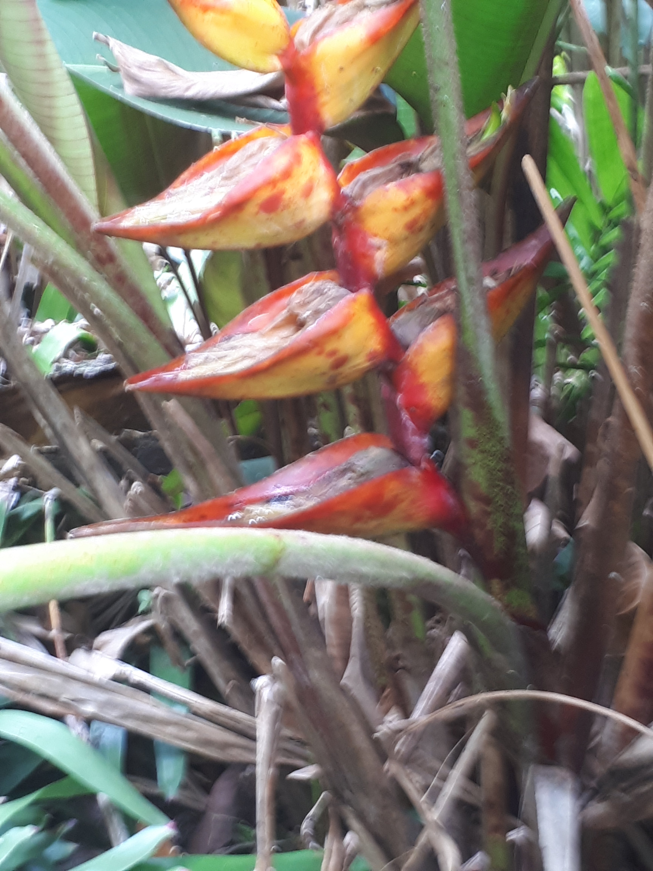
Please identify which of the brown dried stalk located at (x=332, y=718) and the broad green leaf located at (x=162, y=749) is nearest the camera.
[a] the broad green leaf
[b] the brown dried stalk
b
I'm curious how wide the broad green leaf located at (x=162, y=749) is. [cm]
2.1 cm
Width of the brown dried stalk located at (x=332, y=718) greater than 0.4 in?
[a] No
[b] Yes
b
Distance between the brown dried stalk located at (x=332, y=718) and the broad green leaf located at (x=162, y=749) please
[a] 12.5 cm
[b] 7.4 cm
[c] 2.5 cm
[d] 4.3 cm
a
